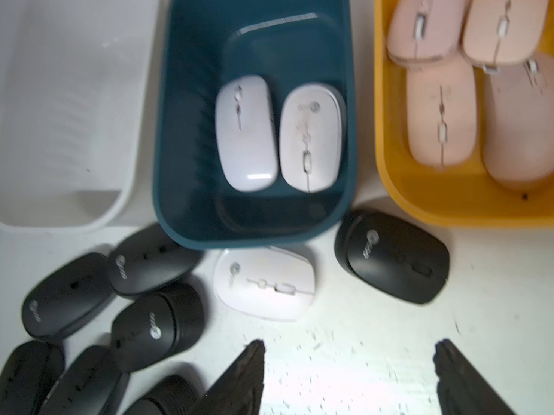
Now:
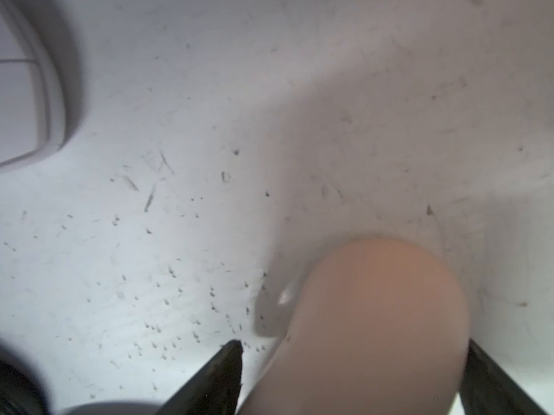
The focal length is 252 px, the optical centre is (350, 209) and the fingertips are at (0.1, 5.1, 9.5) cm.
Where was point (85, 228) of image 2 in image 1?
[293, 347]
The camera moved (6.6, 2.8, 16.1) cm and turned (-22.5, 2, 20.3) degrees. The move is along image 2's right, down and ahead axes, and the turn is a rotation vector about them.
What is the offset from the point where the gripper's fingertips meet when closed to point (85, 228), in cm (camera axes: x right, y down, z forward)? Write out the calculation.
Same point in image 1: (293, 347)
Lens distortion: small
Corrected for the turn = (293, 347) rotated by (22.5, -2, -20.3) degrees = (321, 249)
Disparity in x = 321 - 85 = 236 px
Pixels from centre = 321 - 350 = -29 px
Depth = (focal length * move right - pixels from centre * move ahead) / disparity = (252 * 6.6 - (-29) * 16.1) / 236 = (1663.2 - (-466.9)) / 236 = 2130.1 / 236 = 9.0 cm
Right of the camera = (x - centre x) * depth / focal length = (85 - 350) * 9.0 / 252 = -9.5 cm
Down from the camera = (y - centre y) * depth / focal length = (228 - 209) * 9.0 / 252 = 0.7 cm
Offset = (right, down, depth) - fingertips = (-9.5, 0.7, 9.0) - (0.1, 5.1, 9.5) = (-9.6, -4.4, -0.5) cm
Between the fingers? no
